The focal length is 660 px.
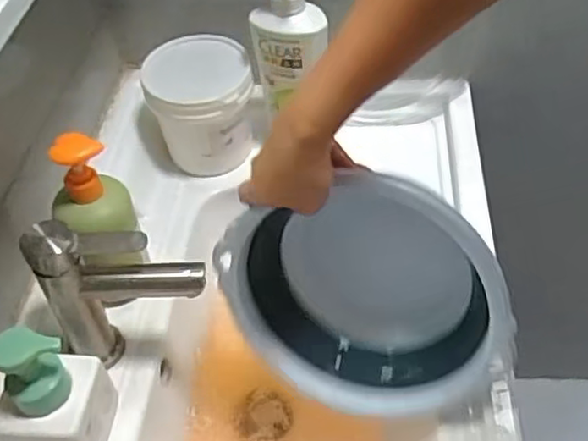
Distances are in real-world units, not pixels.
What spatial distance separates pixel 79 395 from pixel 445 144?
0.553 m

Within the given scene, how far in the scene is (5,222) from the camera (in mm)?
656

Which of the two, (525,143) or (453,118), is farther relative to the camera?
(525,143)

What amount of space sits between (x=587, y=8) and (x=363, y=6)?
0.513 metres

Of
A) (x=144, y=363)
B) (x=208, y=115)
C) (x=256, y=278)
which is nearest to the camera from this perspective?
(x=256, y=278)

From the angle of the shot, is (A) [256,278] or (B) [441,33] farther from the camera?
(A) [256,278]

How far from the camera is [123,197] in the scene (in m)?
0.633

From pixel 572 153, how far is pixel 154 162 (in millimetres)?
608

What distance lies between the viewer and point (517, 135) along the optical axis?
936 millimetres

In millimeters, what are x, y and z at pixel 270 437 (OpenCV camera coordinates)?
(-25, 228, 694)

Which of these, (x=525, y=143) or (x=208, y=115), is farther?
(x=525, y=143)

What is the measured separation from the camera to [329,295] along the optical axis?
2.438 ft

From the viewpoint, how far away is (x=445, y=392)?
56.3 centimetres

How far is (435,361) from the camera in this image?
581mm

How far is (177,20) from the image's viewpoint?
0.847m

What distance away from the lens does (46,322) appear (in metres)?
0.636

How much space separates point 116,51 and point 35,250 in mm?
410

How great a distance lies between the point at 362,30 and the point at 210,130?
1.320 ft

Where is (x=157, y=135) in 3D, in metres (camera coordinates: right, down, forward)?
(-0.170, -0.107, 0.826)

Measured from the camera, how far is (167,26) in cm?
85.1

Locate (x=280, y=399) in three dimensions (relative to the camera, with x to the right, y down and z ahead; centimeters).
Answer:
(-1.5, 19.4, 71.7)

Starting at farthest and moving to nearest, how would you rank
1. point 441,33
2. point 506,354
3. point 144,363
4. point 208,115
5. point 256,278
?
point 208,115, point 144,363, point 256,278, point 506,354, point 441,33

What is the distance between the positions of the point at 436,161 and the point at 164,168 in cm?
35.3
